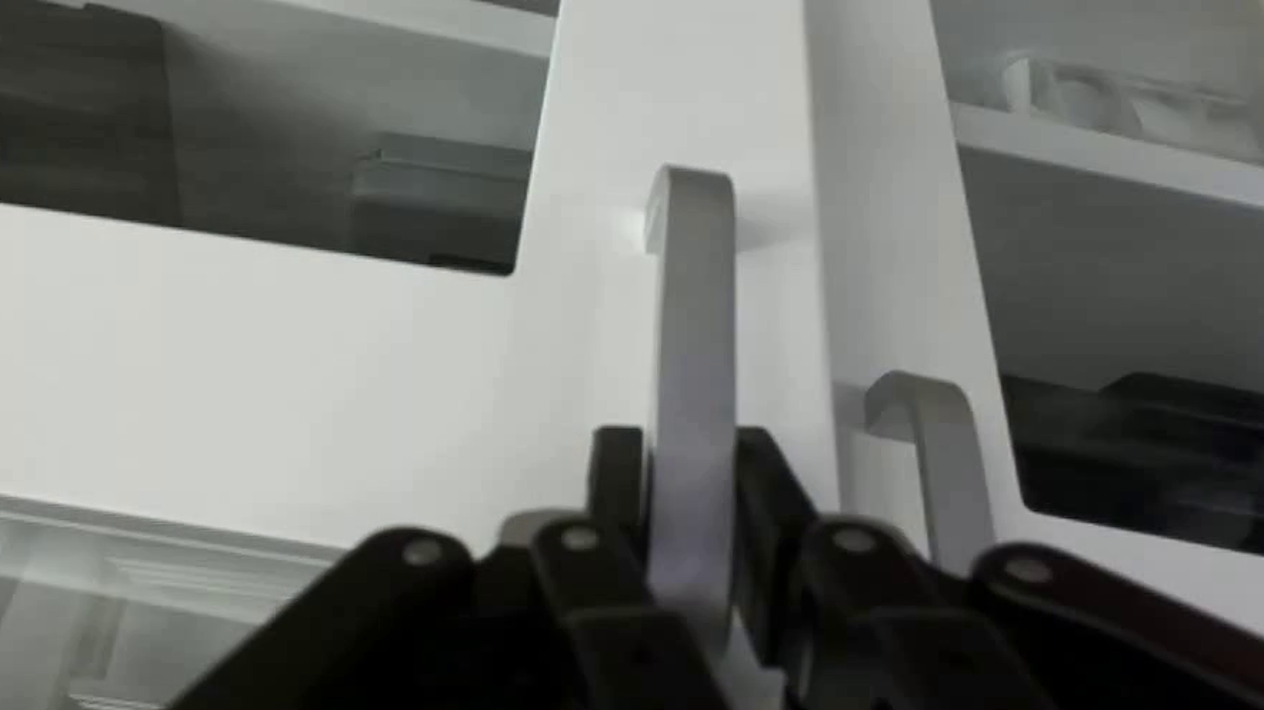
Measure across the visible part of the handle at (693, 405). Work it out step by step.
Real size ≈ 1.3 cm
Opposite edges: (654, 405), (736, 405)
Apparent size = 736 − 654 = 82 px
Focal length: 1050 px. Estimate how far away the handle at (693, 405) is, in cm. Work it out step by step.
Distance from the camera = focal length × real size / apparent size = 1050 × 1.3 / 82 = 16.6 cm
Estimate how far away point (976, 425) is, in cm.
23.6
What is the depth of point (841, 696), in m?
0.11
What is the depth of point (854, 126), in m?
0.31
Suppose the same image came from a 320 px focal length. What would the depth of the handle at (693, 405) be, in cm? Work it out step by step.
Distance from the camera = focal length × real size / apparent size = 320 × 1.3 / 82 = 5.1 cm
